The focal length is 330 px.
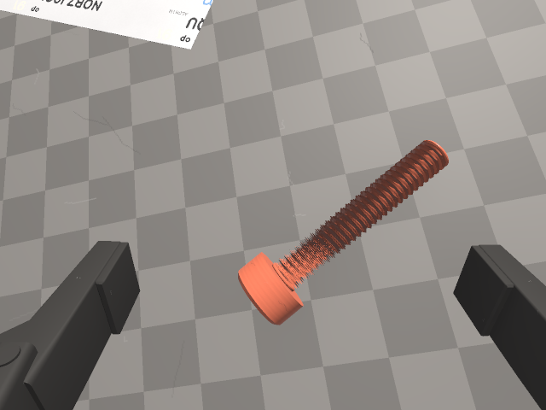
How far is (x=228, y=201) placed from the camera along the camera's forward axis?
0.137m

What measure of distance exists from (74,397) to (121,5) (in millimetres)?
182

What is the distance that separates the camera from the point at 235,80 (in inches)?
5.95

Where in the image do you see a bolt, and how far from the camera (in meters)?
(336,233), 0.110 meters

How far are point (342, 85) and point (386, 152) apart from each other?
1.38 inches

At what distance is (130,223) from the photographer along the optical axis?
14.2cm

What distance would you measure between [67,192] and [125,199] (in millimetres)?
30

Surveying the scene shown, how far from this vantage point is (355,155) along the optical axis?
13.2cm

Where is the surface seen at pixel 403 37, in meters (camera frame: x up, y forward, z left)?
(0.071, 0.142, -0.056)

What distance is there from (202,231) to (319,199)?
49mm

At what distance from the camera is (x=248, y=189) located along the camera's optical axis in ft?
0.448

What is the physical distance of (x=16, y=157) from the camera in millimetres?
162

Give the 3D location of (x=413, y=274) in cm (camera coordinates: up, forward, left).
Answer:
(-2.4, 11.7, -4.9)

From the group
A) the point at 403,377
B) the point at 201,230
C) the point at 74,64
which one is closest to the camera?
the point at 403,377

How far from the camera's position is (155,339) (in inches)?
5.02

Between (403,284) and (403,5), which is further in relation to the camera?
(403,5)

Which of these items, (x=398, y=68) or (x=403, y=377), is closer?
(x=403, y=377)

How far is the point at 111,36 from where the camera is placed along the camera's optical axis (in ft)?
0.561
